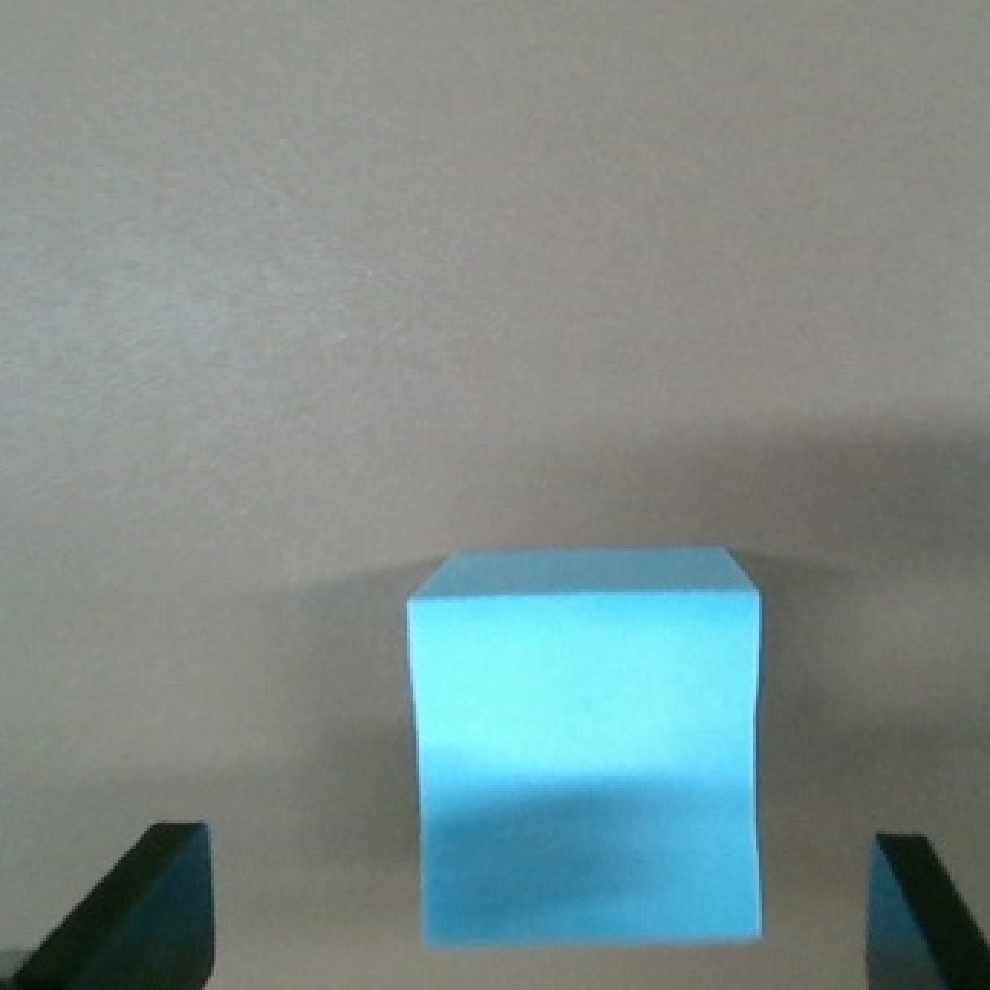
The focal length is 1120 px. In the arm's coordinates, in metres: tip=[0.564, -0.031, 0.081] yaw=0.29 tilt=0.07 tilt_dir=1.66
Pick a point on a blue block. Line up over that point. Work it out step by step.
Blue block: pixel (590, 748)
Where the gripper would land: (546, 864)
Offset right in the picture ≈ 0.008 m
Offset up in the picture ≈ 0.019 m
Picture right, in the arm's axes = (cos(yaw), sin(yaw)) = (cos(0.29), sin(0.29)) = (0.958, 0.286)
Picture up, in the arm's axes = (-sin(yaw), cos(yaw)) = (-0.286, 0.958)
Move = offset right × picture right + offset up × picture up = 0.008 × (0.958, 0.286) + 0.019 × (-0.286, 0.958) = (0.002, 0.020) m
Target = tip + move = (0.564, -0.031) + (0.002, 0.020) = (0.566, -0.011) m
Length of the move = √(0.002² + 0.020²) = 0.02010 m
Already lined up (within 0.02 m)? 0.02010 ≥ 0.02, so no
